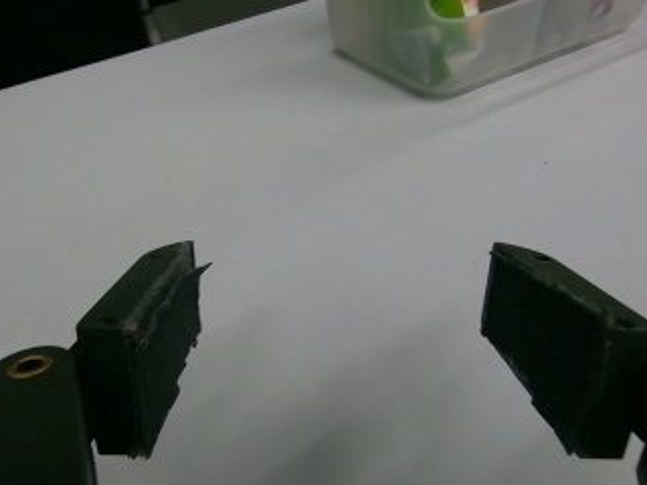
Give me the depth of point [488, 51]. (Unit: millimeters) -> 273 mm or so.
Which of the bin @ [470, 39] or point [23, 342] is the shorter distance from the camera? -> Point [23, 342] is nearer.
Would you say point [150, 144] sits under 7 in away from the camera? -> No
